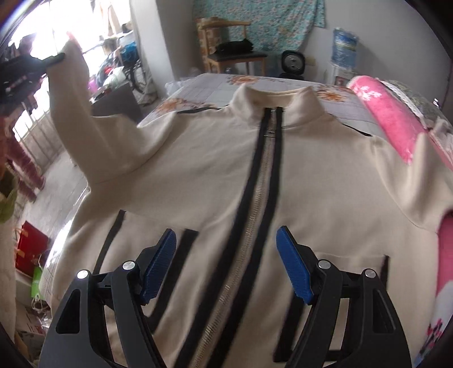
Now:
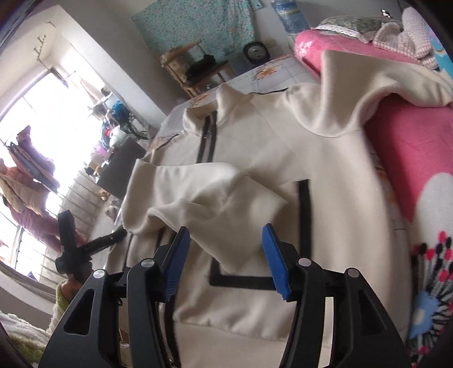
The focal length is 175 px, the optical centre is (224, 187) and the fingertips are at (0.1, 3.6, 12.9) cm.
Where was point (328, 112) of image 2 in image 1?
[415, 195]
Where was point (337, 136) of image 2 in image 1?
[418, 227]
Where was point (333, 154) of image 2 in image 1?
[412, 242]
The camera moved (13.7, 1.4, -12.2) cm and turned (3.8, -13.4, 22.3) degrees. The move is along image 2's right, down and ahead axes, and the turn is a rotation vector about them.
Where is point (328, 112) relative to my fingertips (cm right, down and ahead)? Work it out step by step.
Match in image 1: (415, 195)
Lens distortion: too large to triangulate
Estimated depth ~ 18.7 cm
Right of the camera ~ 13.9 cm
Down from the camera ~ -10.0 cm
From the fingertips = (right, down, depth) - fingertips = (13.9, -10.0, 18.7) - (0.1, 3.6, 12.9) = (13.8, -13.6, 5.8) cm
Would the fingertips close on that exact spot? no
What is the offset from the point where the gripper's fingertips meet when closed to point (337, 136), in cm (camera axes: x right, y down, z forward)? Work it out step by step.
Match in image 1: (418, 227)
Lens distortion: too large to triangulate
Estimated depth ~ 17.0 cm
Right of the camera ~ 13.3 cm
Down from the camera ~ -6.0 cm
From the fingertips = (right, down, depth) - fingertips = (13.3, -6.0, 17.0) - (0.1, 3.6, 12.9) = (13.2, -9.6, 4.1) cm
Would the fingertips close on that exact spot? no
